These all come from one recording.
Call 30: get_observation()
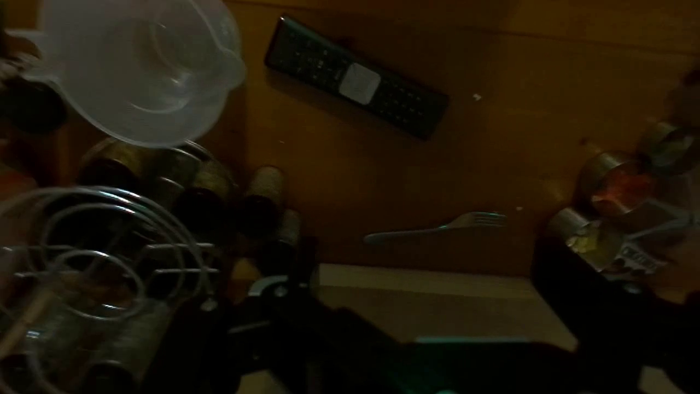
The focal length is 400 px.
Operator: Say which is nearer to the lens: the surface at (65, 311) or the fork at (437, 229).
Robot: The surface at (65, 311)
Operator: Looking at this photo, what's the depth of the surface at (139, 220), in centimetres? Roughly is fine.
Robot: 35 cm
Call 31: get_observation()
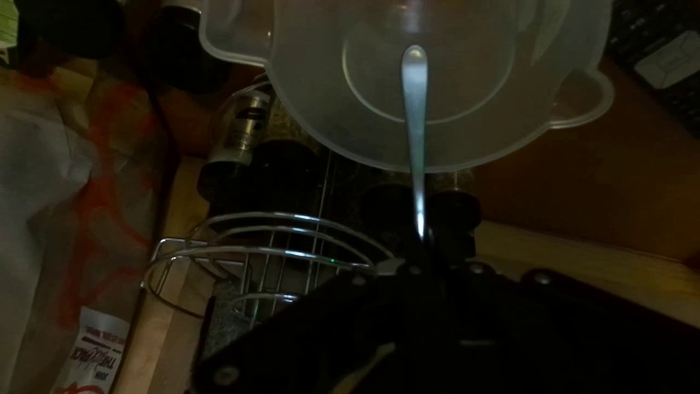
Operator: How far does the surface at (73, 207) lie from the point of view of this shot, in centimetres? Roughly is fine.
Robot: 26 cm
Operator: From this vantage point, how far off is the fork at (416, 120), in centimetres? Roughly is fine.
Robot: 15 cm
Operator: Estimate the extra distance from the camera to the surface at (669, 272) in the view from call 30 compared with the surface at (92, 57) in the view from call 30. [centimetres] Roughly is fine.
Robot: 24 cm
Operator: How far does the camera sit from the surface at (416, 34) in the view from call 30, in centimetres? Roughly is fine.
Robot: 41 cm
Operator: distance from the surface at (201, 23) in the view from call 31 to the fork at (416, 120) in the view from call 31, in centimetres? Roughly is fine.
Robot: 10 cm
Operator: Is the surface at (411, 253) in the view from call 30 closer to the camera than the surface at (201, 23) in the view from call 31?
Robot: Nope
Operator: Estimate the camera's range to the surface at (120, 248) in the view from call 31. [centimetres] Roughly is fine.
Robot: 30 cm
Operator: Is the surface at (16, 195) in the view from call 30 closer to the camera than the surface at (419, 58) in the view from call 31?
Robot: Nope
